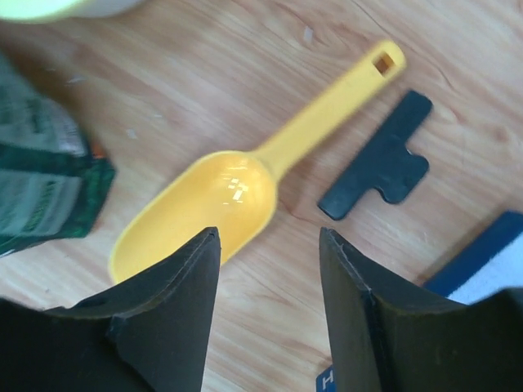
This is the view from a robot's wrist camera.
gripper lateral delta to the yellow scoop located at x=221, y=196: 1 in left
the yellow scoop located at x=221, y=196 depth from viewpoint: 9 in
